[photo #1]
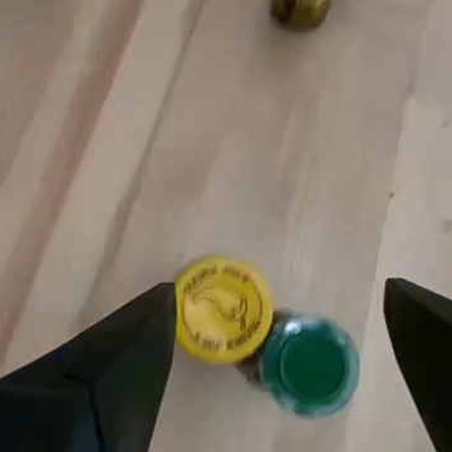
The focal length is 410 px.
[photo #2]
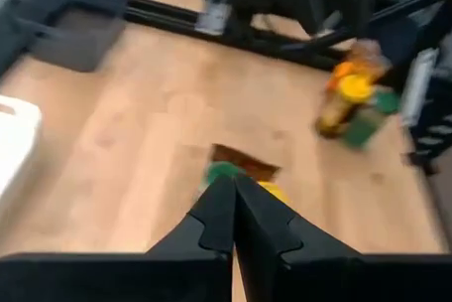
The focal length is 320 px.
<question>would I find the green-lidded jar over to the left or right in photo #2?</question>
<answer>right</answer>
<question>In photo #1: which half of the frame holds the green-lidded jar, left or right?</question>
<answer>right</answer>
